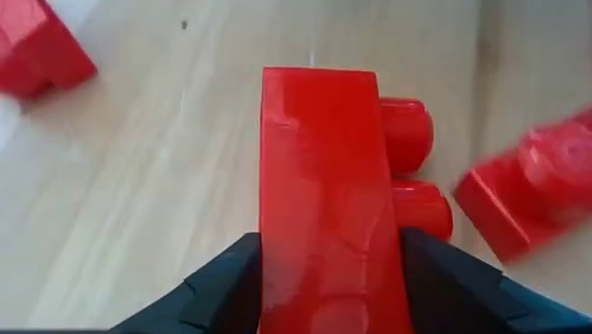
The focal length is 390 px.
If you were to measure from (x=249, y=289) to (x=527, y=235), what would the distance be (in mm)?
85

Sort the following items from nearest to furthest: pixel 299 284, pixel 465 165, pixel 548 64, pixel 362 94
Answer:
pixel 299 284 < pixel 362 94 < pixel 465 165 < pixel 548 64

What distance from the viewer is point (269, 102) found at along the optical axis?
4.47 inches

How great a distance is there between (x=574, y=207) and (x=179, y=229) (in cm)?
12.2

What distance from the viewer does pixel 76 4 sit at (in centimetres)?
19.1

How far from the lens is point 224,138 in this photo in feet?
0.50

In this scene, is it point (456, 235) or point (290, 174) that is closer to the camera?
point (290, 174)

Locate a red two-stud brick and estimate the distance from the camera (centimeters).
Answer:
[318, 218], 9.8 centimeters

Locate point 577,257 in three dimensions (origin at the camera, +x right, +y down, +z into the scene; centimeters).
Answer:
(9.2, 3.0, 12.6)

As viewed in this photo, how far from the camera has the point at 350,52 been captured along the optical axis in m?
0.17

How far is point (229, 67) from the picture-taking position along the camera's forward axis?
168 mm

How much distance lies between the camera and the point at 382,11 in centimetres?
18.1

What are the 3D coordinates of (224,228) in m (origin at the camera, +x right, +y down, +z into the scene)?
(-0.025, 0.022, 0.134)

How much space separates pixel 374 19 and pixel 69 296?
166 mm

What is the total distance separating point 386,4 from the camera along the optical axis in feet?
0.60

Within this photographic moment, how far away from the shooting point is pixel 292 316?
0.284ft

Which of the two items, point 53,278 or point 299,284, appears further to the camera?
point 53,278
